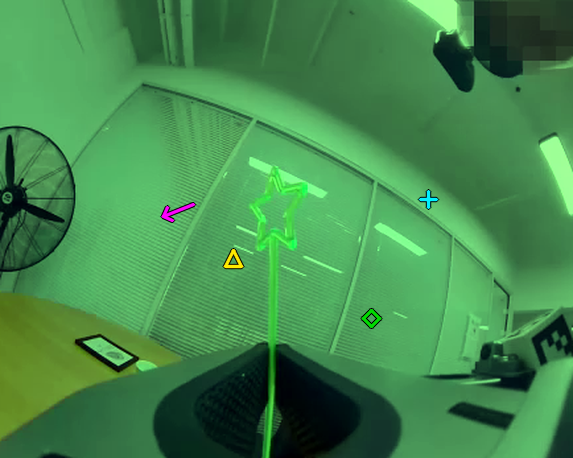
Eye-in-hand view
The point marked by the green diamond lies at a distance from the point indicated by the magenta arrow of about 1.54 m.
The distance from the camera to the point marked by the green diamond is 1.27 m.
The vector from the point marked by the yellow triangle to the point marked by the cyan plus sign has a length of 1.95 m.
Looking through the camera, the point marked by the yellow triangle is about 1.14 m away.
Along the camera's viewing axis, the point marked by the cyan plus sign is 1.83 m out.
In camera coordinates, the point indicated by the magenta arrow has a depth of 1.09 m.
